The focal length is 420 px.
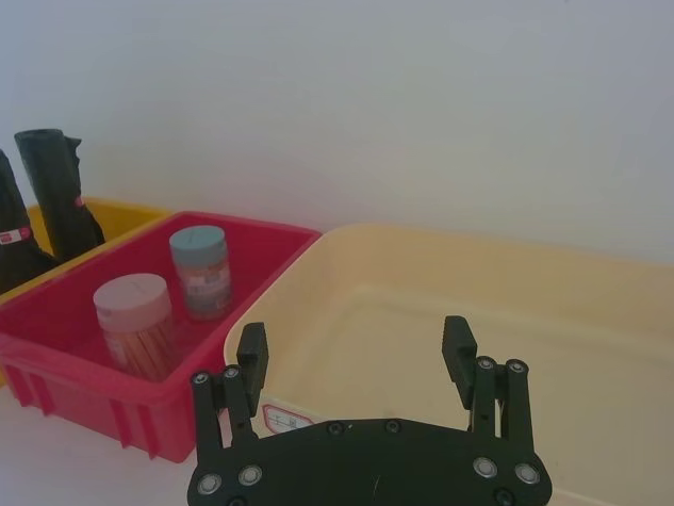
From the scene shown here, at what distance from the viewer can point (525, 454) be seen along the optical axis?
0.110 metres

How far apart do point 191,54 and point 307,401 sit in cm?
36.8

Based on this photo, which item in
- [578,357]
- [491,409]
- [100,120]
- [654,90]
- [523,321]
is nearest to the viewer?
[491,409]

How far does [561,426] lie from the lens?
29.6 cm

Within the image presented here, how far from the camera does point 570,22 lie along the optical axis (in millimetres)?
309

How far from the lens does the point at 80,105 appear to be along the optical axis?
0.524m

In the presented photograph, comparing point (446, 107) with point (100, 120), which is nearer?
point (446, 107)

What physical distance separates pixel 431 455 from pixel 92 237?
45.7cm

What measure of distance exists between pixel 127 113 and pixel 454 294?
0.437m

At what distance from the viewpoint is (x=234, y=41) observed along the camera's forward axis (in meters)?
0.414

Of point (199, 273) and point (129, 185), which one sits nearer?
point (199, 273)

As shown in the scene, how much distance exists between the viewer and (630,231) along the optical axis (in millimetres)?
355

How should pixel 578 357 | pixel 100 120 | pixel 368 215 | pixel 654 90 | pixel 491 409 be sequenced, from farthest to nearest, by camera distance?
1. pixel 100 120
2. pixel 368 215
3. pixel 578 357
4. pixel 654 90
5. pixel 491 409

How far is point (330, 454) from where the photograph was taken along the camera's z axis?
107 mm

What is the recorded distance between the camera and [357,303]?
0.424 meters

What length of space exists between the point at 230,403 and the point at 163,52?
0.437m

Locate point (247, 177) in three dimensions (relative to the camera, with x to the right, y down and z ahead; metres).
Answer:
(-0.102, -0.086, 0.478)

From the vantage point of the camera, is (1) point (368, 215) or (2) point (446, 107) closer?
(2) point (446, 107)

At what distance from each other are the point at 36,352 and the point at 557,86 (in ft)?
1.375

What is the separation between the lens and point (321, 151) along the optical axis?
1.421 feet

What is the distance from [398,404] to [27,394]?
0.890 feet

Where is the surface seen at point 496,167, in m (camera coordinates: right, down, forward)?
(0.144, -0.077, 0.375)

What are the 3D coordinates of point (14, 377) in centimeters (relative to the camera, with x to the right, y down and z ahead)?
(-22.3, 8.6, 28.7)
